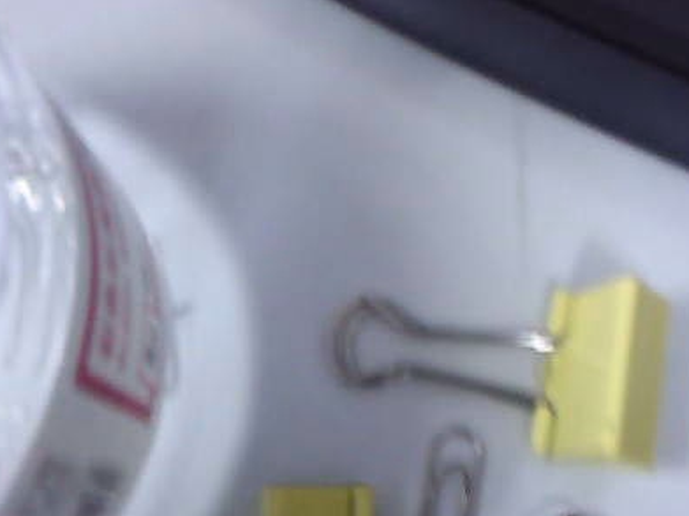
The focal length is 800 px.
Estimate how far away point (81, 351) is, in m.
0.085
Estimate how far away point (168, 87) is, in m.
0.139
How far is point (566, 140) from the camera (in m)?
0.133
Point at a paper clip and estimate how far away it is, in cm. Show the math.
Location: (596, 411)
Endpoints: (336, 343), (662, 374)
Apparent span = sqrt((662 - 336)^2 + (374 - 343)^2) = 327 px
Actual span: about 4.8 cm
Distance from the camera = focal length * actual span / apparent span = 800 * 4.8 / 327 = 11.7 cm
